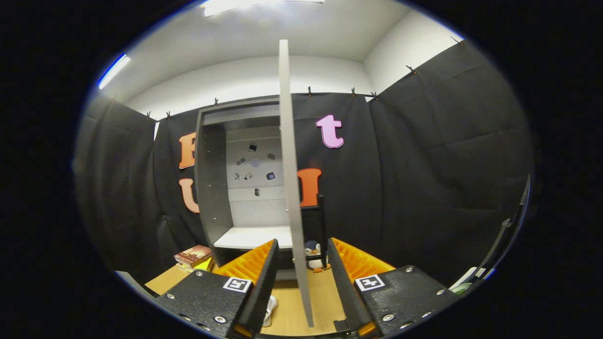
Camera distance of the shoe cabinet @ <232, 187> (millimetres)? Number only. 757
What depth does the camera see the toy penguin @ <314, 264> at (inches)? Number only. 26.2
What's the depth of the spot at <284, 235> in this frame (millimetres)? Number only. 594
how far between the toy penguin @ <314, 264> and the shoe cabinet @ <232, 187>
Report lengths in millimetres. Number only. 618
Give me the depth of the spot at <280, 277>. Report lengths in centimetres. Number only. 49.8
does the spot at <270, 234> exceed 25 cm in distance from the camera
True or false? True
